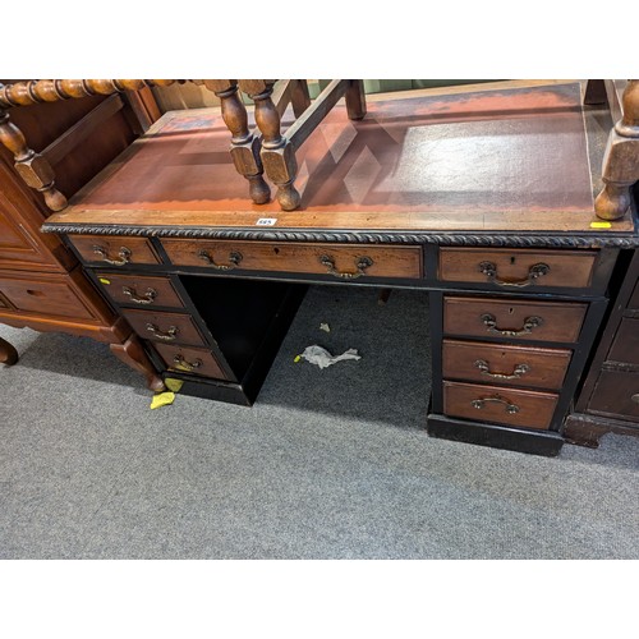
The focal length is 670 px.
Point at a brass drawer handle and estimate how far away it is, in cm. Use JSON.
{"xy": [514, 283], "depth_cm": 136.3}
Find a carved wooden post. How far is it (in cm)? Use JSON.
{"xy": [274, 143], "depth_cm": 134.9}
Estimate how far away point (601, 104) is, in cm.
149.2
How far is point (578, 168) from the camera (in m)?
1.358
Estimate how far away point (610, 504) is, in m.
1.653
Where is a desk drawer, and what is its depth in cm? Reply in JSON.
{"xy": [298, 257], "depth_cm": 148.4}
